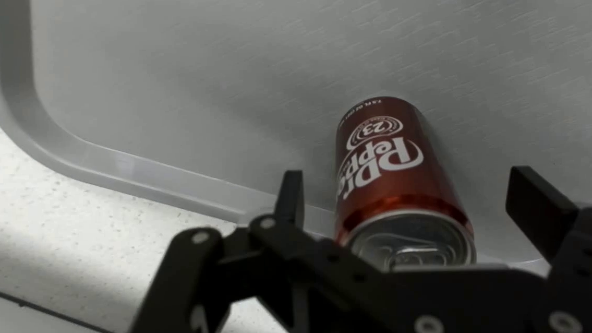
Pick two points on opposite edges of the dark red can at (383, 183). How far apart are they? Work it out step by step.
Real size ~ 4.9 cm
Endpoints: (336, 186), (448, 179)
Size in pixels = sqrt((448 - 336)**2 + (186 - 179)**2) = 112 px
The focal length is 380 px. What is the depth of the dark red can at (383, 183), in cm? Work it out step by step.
Depth = focal length * real size / size in pixels = 380 * 4.9 / 112 = 16.6 cm
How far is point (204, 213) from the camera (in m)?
0.256
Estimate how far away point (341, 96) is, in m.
0.228
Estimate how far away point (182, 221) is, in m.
0.283
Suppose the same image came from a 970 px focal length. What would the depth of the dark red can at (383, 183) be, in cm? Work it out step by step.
Depth = focal length * real size / size in pixels = 970 * 4.9 / 112 = 42.4 cm
